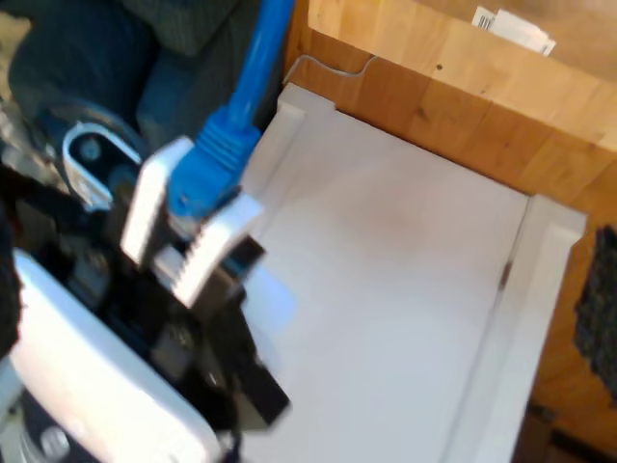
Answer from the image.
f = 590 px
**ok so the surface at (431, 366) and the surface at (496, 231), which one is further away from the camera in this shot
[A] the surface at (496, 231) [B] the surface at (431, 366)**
[A] the surface at (496, 231)

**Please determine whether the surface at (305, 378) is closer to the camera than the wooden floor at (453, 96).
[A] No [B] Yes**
[B] Yes

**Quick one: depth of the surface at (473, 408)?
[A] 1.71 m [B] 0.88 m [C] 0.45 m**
[A] 1.71 m

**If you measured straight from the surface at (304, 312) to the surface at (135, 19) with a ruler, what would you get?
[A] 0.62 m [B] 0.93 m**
[B] 0.93 m

